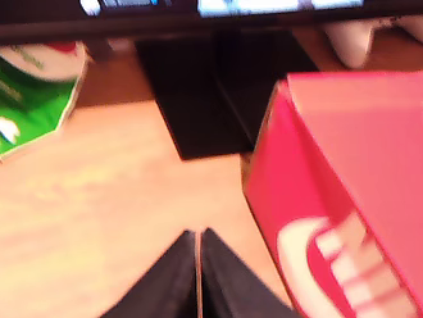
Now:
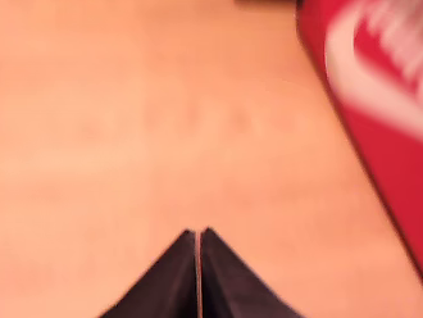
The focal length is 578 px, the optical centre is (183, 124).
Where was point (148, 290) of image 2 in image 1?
on the gripper
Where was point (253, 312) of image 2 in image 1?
on the gripper
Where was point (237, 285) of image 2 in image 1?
on the gripper
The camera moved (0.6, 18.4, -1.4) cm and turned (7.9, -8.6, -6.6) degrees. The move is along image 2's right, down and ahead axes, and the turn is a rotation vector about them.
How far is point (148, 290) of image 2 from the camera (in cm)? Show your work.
Same point in image 1: it moves with the camera, so can't triangulate
Depth ≈ 10.0 cm
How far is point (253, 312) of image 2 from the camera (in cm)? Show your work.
Same point in image 1: it moves with the camera, so can't triangulate
Depth ≈ 9.2 cm
